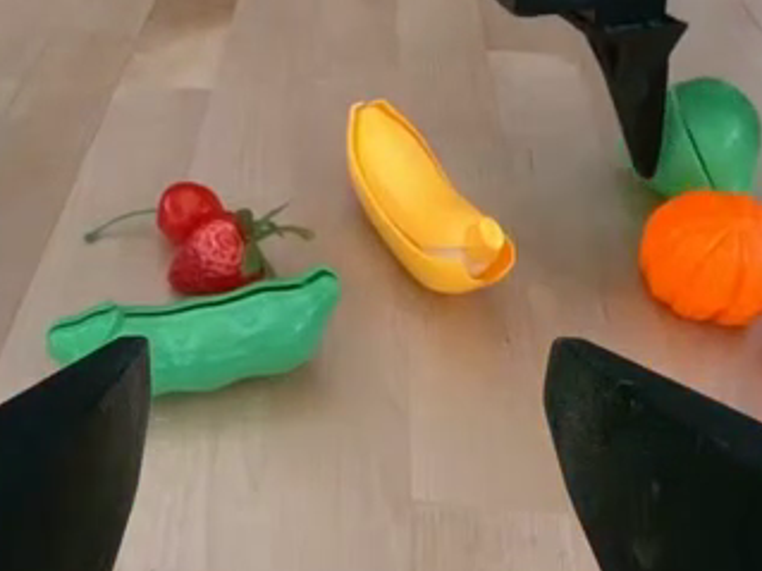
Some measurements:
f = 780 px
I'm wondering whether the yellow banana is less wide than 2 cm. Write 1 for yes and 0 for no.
0

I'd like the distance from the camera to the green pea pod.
23.7 cm

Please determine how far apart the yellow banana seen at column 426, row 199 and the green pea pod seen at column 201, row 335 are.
9.6 cm

